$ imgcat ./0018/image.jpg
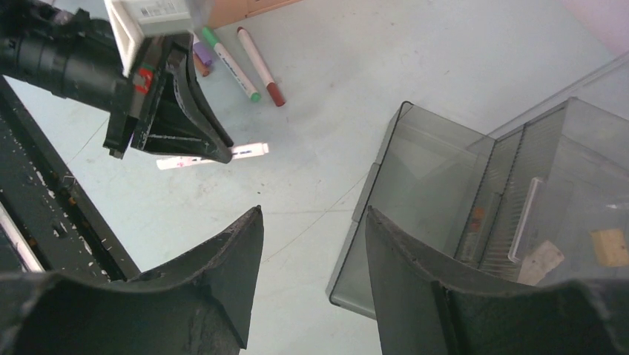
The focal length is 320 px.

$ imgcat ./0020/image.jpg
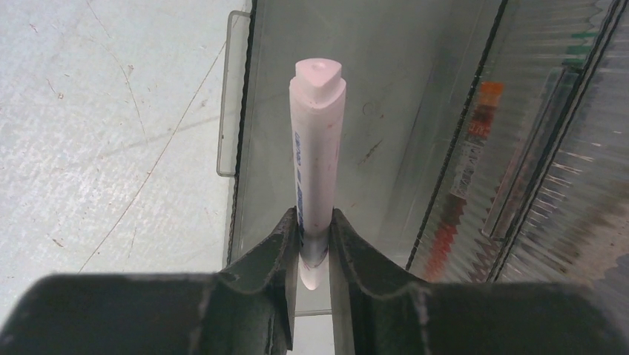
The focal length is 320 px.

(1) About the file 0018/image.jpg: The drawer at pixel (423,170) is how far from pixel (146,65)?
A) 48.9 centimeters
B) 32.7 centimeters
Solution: B)
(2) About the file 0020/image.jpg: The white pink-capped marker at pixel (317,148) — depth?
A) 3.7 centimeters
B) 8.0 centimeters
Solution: B)
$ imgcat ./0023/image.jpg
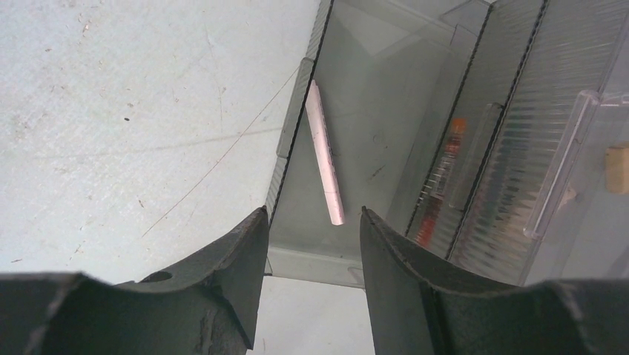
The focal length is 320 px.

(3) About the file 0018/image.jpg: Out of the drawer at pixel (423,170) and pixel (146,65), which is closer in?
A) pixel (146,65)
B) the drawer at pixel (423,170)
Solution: A)
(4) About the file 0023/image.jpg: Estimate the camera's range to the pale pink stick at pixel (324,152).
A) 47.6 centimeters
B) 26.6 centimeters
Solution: B)
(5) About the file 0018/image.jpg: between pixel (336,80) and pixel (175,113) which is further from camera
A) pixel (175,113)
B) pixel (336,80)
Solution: B)
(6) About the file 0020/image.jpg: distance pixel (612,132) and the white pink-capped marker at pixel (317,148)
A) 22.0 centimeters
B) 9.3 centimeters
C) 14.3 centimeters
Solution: B)
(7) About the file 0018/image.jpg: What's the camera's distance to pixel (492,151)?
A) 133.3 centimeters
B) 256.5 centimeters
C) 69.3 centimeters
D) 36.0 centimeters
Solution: D)
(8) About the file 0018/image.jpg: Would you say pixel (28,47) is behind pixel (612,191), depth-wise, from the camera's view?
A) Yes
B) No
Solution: B)
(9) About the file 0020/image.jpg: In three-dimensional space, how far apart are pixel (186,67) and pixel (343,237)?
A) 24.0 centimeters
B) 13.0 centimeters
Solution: B)
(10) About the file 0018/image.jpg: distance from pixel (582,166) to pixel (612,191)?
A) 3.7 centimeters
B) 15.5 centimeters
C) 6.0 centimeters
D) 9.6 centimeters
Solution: A)
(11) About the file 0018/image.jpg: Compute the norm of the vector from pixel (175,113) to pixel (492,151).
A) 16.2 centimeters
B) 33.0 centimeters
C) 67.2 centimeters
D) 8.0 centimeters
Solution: B)
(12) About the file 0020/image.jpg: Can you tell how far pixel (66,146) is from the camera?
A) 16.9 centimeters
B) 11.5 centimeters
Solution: A)
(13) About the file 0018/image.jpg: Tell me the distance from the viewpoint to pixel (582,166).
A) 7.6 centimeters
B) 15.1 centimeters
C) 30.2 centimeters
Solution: C)
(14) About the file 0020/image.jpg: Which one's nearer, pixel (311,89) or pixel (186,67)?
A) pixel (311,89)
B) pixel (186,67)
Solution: A)
